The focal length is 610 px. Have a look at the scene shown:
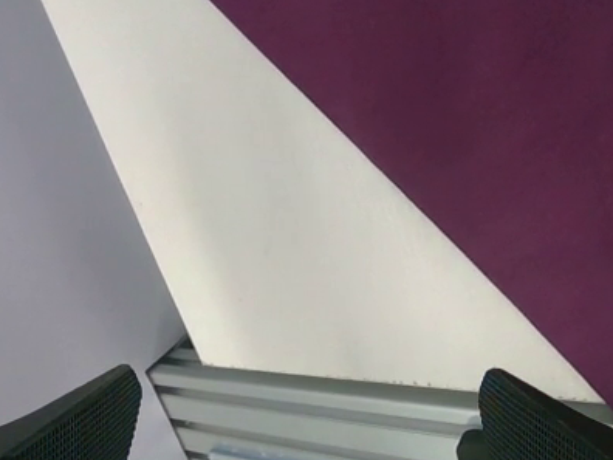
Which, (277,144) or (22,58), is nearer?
(277,144)

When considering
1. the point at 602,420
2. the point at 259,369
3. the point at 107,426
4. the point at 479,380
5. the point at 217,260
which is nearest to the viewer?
the point at 107,426

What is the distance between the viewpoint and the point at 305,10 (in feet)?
0.746

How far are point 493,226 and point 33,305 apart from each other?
0.247 metres

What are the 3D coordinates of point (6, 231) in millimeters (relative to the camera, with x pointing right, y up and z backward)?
(-158, -1, -319)

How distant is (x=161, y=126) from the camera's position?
29.2cm

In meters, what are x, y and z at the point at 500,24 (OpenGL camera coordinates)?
(0.062, 0.065, -0.196)

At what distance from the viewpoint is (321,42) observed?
0.230m

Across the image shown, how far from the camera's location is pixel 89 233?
0.356 metres

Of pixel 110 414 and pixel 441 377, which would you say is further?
pixel 441 377

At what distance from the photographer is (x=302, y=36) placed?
23.3 cm

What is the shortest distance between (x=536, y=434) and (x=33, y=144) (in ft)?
1.004

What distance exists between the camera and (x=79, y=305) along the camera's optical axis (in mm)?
354

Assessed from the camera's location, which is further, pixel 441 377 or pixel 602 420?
pixel 441 377

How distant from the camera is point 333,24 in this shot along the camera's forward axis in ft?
0.736

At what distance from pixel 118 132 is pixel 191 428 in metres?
0.212

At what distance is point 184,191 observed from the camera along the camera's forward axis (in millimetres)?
305

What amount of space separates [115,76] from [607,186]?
0.716 feet

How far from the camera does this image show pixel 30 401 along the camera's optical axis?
0.326m

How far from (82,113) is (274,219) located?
12.5cm

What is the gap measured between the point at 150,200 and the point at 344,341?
0.125 m

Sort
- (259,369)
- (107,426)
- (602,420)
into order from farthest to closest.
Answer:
(259,369), (602,420), (107,426)

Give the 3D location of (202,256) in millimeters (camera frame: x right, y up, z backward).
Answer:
(-55, -14, -321)
